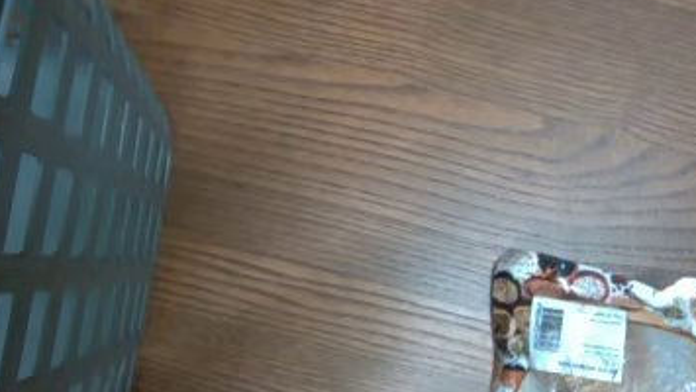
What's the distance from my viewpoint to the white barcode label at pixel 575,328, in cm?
33.9 cm

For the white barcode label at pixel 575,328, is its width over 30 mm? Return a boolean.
True

